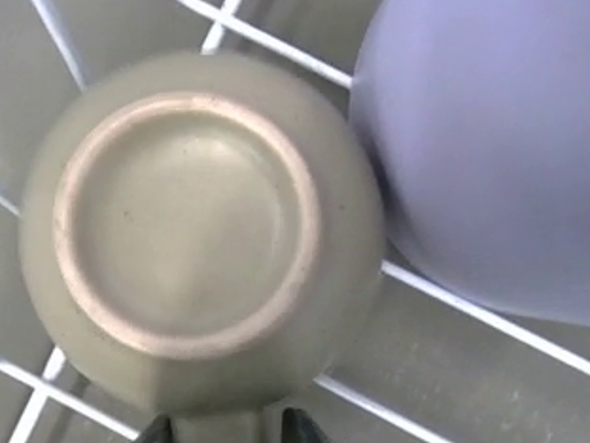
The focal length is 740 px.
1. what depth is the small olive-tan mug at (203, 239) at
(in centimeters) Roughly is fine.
It's about 11 cm away.
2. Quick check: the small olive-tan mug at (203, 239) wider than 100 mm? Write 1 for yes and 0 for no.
0
